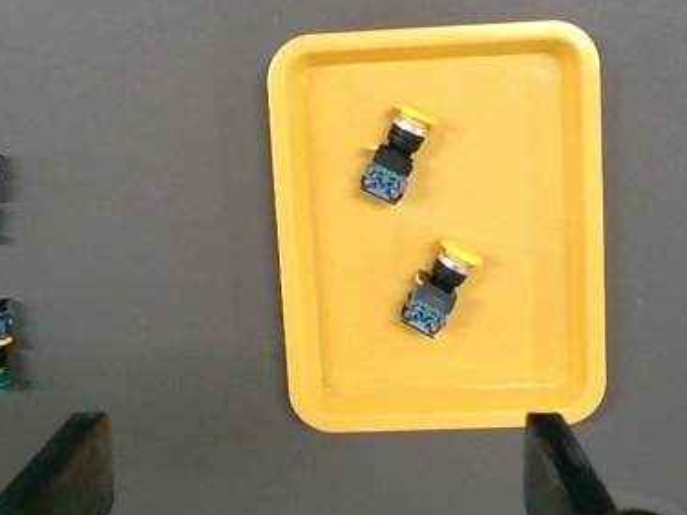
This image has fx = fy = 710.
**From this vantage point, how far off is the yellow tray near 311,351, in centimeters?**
62.5 cm

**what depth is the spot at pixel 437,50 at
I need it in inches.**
22.5 in

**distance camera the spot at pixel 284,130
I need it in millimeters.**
573 mm

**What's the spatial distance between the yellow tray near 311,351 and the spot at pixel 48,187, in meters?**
0.275 m

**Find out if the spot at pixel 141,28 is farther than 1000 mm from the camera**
no

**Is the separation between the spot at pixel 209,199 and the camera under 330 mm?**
no

